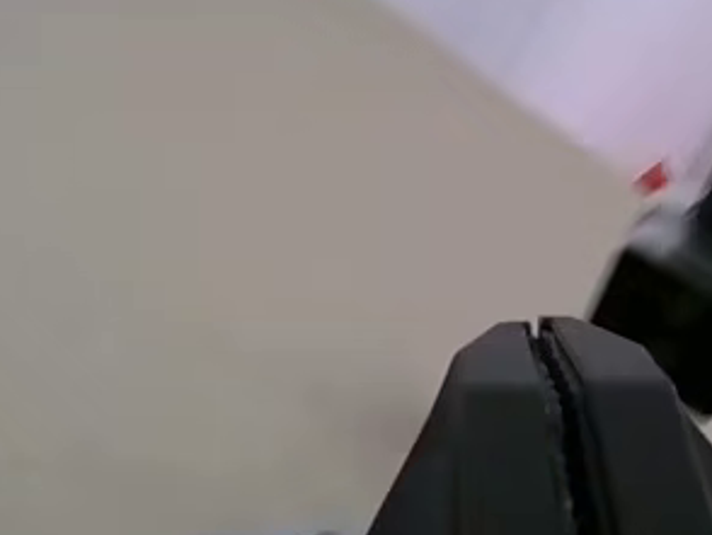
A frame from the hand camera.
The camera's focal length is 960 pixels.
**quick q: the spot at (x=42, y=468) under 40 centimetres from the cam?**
Yes

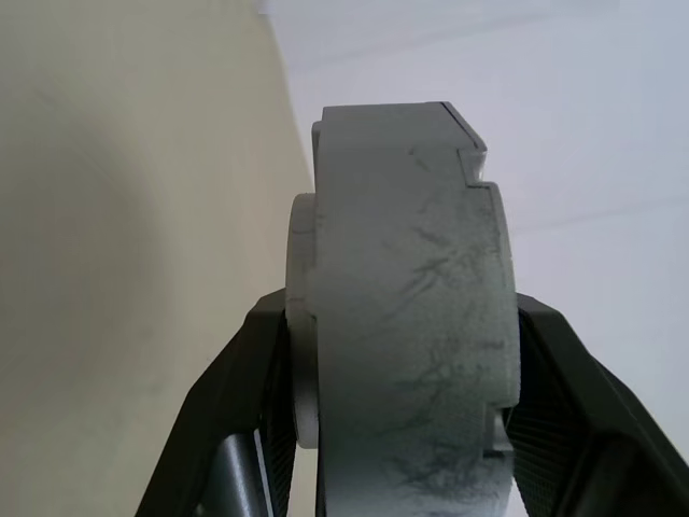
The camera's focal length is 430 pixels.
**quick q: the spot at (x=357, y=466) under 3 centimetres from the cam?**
No

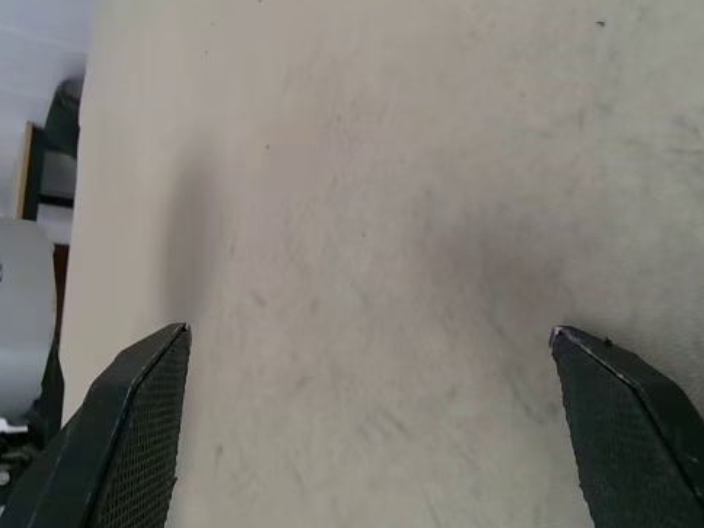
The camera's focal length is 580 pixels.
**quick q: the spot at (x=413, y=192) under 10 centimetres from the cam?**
No

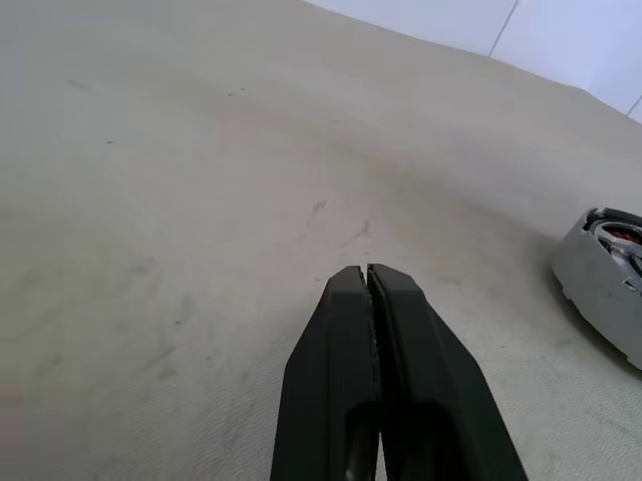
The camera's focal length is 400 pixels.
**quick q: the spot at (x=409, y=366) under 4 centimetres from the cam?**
No

